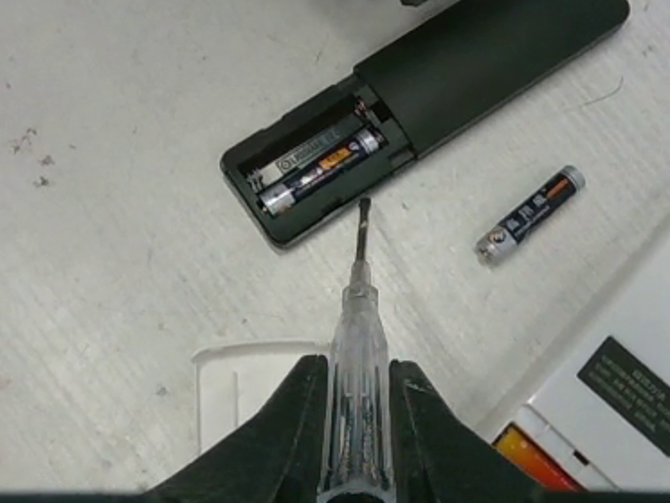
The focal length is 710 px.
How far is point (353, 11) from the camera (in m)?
0.253
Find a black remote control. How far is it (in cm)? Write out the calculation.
Location: (492, 38)
Opposite edges: (394, 41), (457, 136)
Size in the image = sqrt((457 - 394)**2 + (136 - 41)**2) = 114 px
Actual size ~ 3.8 cm
Distance from the camera = focal length * actual size / size in the image = 710 * 3.8 / 114 = 23.7 cm
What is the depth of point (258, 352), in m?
0.228
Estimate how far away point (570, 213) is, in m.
0.242
